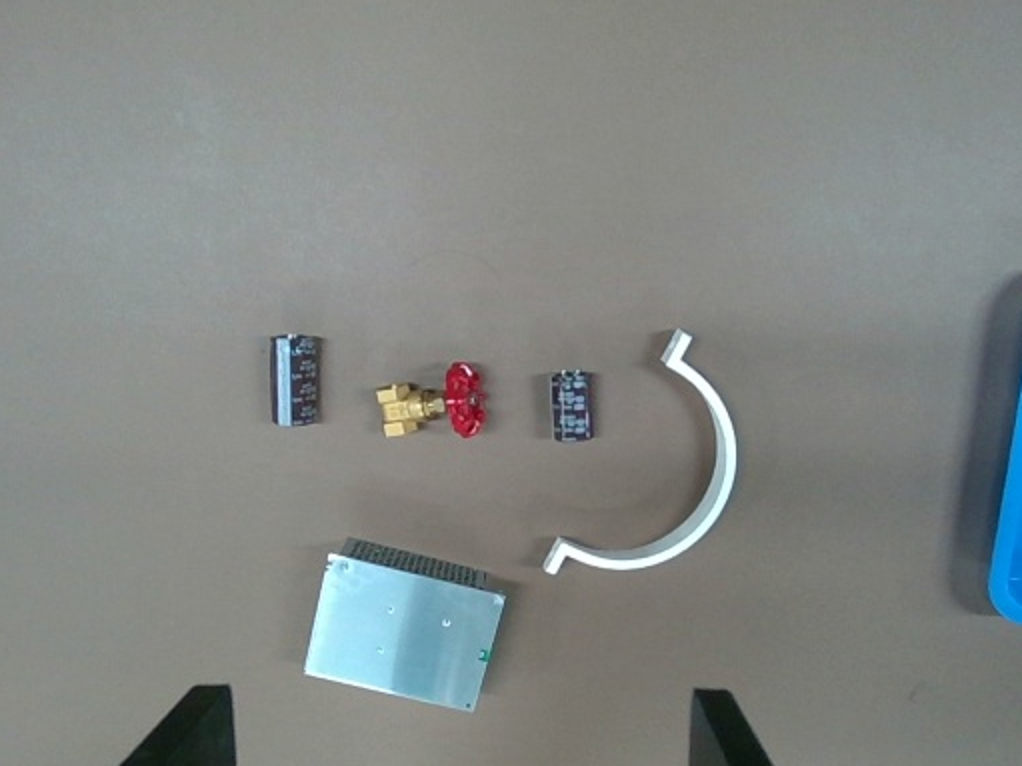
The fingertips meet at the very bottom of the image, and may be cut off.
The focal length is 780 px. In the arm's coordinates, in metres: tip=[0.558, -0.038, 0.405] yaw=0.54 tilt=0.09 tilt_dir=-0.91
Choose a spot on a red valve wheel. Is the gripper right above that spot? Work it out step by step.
Red valve wheel: at (467, 401)
Spot straight below the gripper: (490, 422)
Gap right in the picture ≈ -0.014 m
Gap up in the picture ≈ 0.023 m
Picture right, in the arm's axes = (cos(yaw), sin(yaw)) = (cos(0.54), sin(0.54)) = (0.858, 0.514)
Picture up, in the arm's axes = (-sin(yaw), cos(yaw)) = (-0.514, 0.858)
Move = gap right × picture right + gap up × picture up = -0.014 × (0.858, 0.514) + 0.023 × (-0.514, 0.858) = (-0.024, 0.013) m
Target = tip + move = (0.558, -0.038) + (-0.024, 0.013) = (0.534, -0.025) m
Distance to move = √((-0.024)² + 0.013²) = 0.027 m
Lined up (within 0.02 m)? 0.027 ≥ 0.02, so no
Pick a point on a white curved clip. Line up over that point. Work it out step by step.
White curved clip: at (697, 525)
Spot straight below the gripper: (490, 422)
Gap right in the picture ≈ 0.149 m
Gap up in the picture ≈ -0.074 m
Picture right, in the arm's axes = (cos(yaw), sin(yaw)) = (cos(0.54), sin(0.54)) = (0.858, 0.514)
Picture up, in the arm's axes = (-sin(yaw), cos(yaw)) = (-0.514, 0.858)
Move = gap right × picture right + gap up × picture up = 0.149 × (0.858, 0.514) + (-0.074) × (-0.514, 0.858) = (0.166, 0.013) m
Target = tip + move = (0.558, -0.038) + (0.166, 0.013) = (0.724, -0.025) m
Distance to move = √(0.166² + 0.013²) = 0.167 m
Already lined up (within 0.02 m)? 0.167 ≥ 0.02, so no
